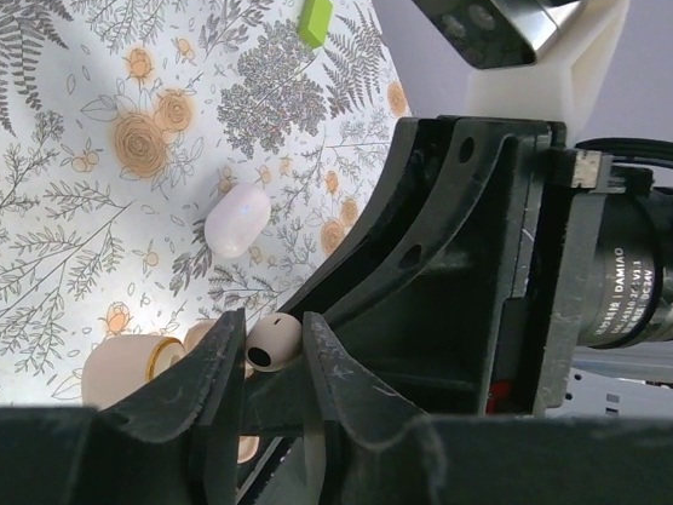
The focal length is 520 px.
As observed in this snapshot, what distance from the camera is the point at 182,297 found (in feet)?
1.184

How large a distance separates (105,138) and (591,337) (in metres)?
0.288

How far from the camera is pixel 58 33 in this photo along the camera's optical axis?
0.298 metres

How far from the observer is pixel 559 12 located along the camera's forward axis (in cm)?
16.0

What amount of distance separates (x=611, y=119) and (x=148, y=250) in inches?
20.39

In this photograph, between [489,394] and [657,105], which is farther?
[657,105]

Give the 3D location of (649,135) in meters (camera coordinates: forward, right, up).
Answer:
(0.595, 0.332, 0.126)

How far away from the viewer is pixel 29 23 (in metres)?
0.284

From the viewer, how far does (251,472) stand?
40.9 cm

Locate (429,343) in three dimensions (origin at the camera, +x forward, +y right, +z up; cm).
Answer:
(16.7, 2.8, -2.8)

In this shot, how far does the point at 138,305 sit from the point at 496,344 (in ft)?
0.812

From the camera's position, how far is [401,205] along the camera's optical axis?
186mm

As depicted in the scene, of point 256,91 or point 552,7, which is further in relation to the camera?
point 256,91

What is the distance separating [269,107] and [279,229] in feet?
0.348

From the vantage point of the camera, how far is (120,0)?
33.4cm

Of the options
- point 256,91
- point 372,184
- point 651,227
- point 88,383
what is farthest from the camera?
point 372,184

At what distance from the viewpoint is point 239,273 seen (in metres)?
0.406

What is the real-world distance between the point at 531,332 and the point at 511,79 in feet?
0.269

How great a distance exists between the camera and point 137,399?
8.1 cm

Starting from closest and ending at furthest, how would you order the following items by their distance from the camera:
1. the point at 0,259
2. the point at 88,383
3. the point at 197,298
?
the point at 88,383 < the point at 0,259 < the point at 197,298

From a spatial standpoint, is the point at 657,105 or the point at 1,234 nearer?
the point at 1,234

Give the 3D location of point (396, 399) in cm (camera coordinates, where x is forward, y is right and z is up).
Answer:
(8.6, 0.9, -2.4)

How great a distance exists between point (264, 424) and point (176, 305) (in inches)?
8.49
